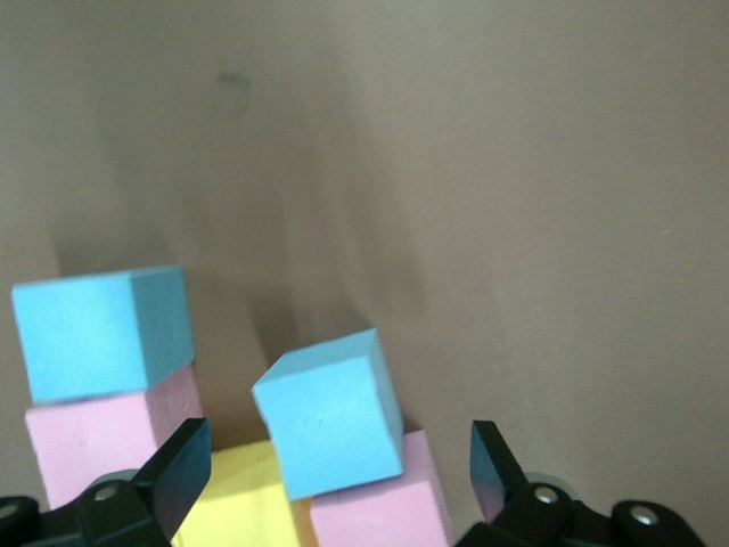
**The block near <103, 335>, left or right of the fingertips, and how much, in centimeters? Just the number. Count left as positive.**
+11.9

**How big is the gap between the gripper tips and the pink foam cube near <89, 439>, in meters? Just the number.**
0.142

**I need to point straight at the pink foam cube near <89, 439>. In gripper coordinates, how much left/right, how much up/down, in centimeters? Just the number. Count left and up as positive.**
+12.9, -2.3

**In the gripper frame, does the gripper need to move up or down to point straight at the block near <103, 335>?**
up

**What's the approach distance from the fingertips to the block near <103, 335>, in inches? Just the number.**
2.1

